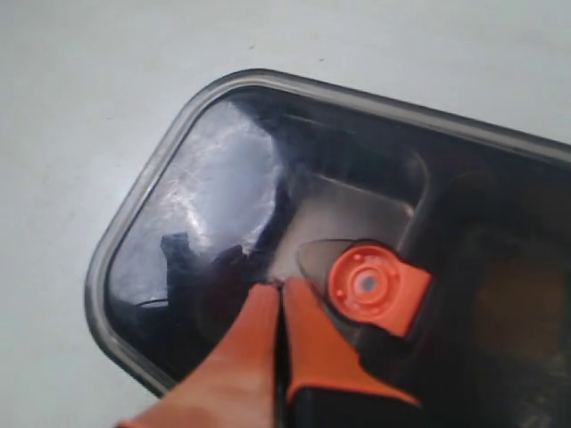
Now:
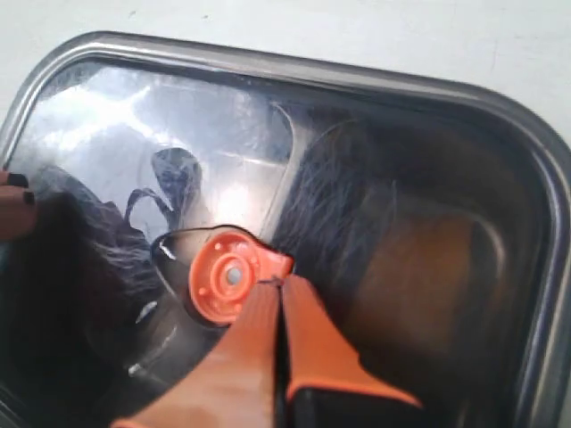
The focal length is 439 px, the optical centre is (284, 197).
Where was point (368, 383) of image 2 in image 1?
on the gripper
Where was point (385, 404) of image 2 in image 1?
on the gripper
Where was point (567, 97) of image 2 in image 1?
out of view
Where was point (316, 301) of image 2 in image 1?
on the gripper
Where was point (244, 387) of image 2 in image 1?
on the gripper
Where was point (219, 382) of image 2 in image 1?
on the gripper
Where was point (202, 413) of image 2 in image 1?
on the gripper
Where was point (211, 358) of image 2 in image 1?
on the gripper
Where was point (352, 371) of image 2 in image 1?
on the gripper
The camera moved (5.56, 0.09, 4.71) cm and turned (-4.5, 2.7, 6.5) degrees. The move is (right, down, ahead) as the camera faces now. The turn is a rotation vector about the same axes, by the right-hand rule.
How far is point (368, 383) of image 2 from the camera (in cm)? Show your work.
Same point in image 1: it moves with the camera, so can't triangulate
Estimated depth ≈ 7.2 cm
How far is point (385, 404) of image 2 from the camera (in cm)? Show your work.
Same point in image 1: it moves with the camera, so can't triangulate
Estimated depth ≈ 6.5 cm
